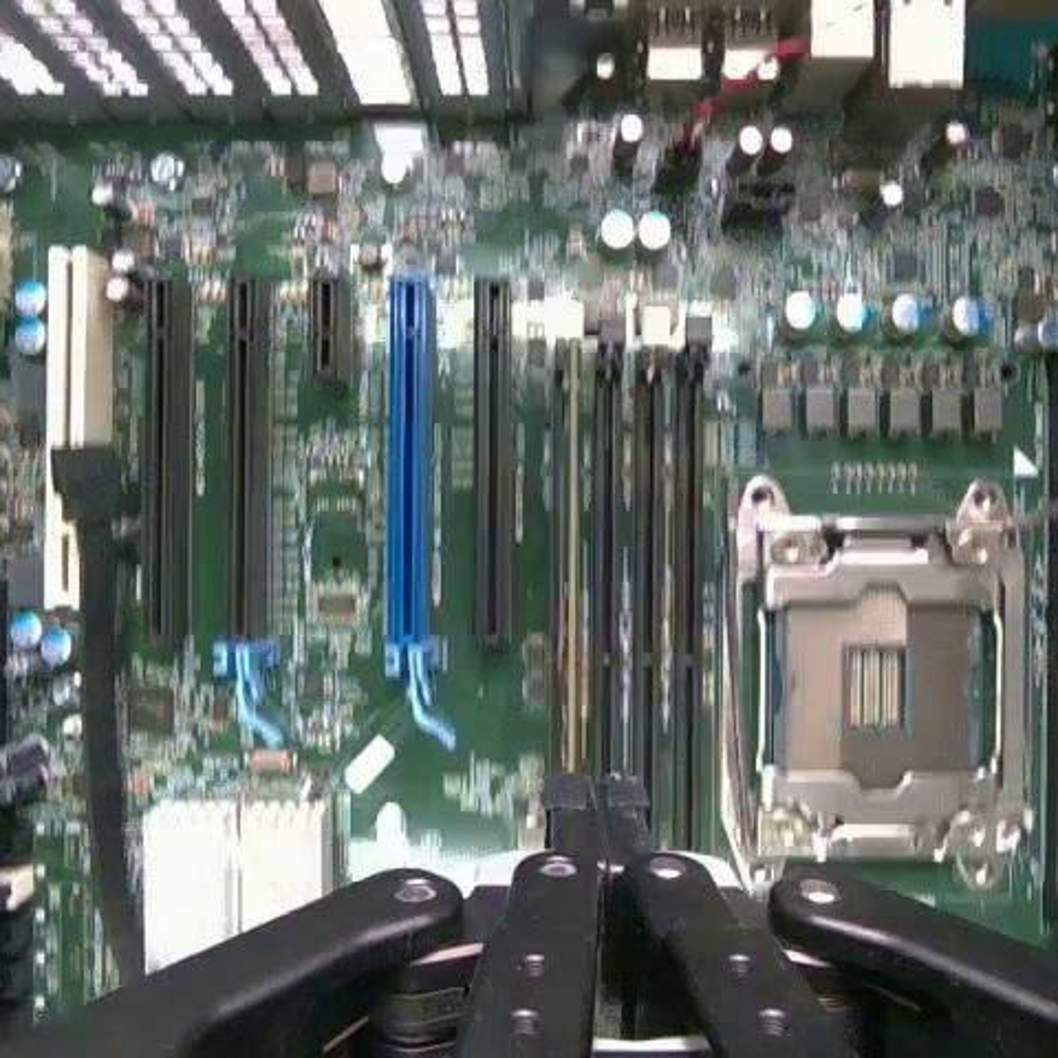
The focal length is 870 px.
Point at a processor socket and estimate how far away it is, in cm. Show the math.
Pixel: (889, 618)
Edges: (878, 517), (884, 856)
Apparent size = √((884 − 878)² + (856 − 517)²) = 339 px
Real size ≈ 8.4 cm
Distance from the camera = focal length × real size ÷ apparent size = 870 × 8.4 ÷ 339 = 21.6 cm
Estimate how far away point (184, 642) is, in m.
0.22
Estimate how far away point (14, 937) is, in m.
0.21
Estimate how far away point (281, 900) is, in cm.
20.9
